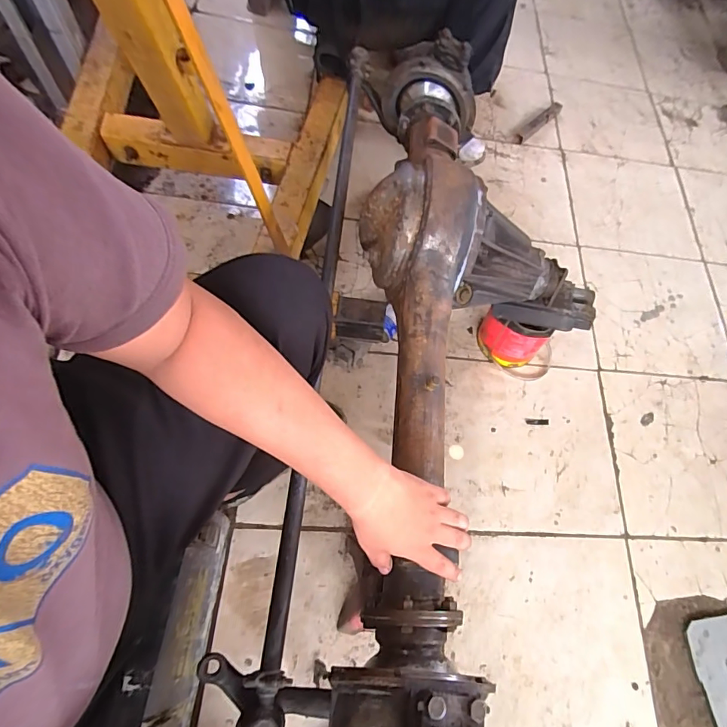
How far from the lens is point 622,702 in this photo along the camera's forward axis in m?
0.677

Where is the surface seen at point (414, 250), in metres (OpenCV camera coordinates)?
(0.087, -0.169, 0.690)

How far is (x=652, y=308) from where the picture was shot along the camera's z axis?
1068 mm

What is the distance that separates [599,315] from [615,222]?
328 millimetres

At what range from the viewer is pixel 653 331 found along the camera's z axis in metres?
1.042

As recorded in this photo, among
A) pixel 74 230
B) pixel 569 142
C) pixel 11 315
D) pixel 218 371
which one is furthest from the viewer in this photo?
pixel 569 142

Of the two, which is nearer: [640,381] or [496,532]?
[496,532]

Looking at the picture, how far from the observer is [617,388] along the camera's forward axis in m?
0.972

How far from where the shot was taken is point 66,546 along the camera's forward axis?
0.291 m

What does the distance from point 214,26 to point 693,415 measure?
5.728 feet

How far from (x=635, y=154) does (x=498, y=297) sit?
0.914 m

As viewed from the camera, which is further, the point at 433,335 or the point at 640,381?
the point at 640,381

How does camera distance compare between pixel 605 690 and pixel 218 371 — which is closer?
pixel 218 371

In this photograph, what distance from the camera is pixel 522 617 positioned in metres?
0.759

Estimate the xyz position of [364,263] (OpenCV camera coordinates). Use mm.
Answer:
(18, -237, 1122)

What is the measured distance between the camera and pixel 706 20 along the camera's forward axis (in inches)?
59.73

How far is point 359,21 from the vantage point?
1.088m

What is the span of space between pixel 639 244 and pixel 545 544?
876 millimetres

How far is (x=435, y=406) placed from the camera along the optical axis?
61.7 cm

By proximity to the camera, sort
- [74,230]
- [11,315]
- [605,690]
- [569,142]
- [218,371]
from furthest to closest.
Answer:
[569,142] → [605,690] → [218,371] → [74,230] → [11,315]

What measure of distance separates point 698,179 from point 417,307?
1.191 metres

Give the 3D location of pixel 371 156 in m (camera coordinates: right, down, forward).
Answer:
(0.042, -0.586, 1.339)

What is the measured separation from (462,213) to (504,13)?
57.7 centimetres
